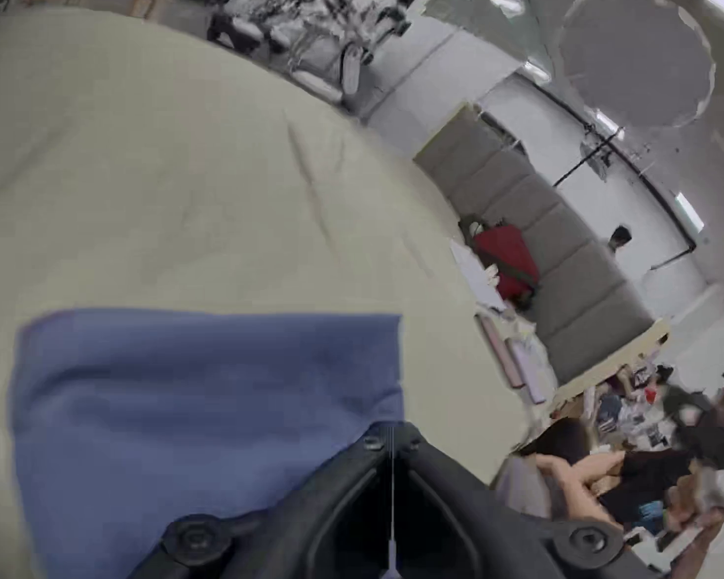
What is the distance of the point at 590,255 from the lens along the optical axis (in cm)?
63.9

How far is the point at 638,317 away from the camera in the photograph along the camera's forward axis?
0.519 meters

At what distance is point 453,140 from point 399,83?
8.114 feet

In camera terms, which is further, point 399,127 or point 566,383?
point 399,127

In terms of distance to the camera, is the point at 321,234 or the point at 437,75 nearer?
the point at 321,234

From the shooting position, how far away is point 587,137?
4347 millimetres

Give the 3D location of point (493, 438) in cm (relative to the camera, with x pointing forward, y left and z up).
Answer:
(30.4, -16.9, -19.6)

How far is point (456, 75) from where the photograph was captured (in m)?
2.281

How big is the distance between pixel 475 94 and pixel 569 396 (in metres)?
2.757

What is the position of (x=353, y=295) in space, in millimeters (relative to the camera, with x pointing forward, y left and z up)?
(296, 9, -7)

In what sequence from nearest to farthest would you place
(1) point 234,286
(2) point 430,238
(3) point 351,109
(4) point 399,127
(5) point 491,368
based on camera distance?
1. (1) point 234,286
2. (5) point 491,368
3. (2) point 430,238
4. (3) point 351,109
5. (4) point 399,127

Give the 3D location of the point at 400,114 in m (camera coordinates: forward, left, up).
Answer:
(2.749, -0.387, 1.969)

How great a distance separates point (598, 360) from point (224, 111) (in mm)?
1042

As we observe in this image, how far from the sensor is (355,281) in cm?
31.3

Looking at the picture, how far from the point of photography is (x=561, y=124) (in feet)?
15.277

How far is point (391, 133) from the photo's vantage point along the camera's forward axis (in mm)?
2842

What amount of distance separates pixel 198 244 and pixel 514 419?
0.480 metres

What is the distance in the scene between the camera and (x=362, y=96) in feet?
10.162

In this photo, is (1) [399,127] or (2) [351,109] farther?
(1) [399,127]

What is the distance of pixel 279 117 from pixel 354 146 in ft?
0.827

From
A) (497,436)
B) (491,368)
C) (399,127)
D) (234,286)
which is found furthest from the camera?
(399,127)

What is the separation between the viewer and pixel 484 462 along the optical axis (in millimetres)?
263

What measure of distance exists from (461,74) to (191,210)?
3189 mm
